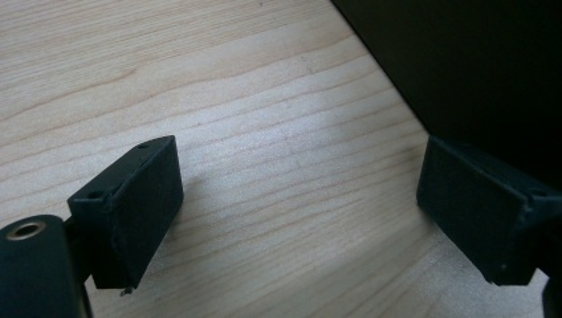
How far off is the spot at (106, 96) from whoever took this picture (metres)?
0.116 m

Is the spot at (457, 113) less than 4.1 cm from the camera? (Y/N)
N

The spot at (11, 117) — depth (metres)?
0.111 m

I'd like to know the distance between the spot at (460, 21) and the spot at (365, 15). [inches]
1.9 in

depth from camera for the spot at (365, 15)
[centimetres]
11.8 cm

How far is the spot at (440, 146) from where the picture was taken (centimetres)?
8.0 cm

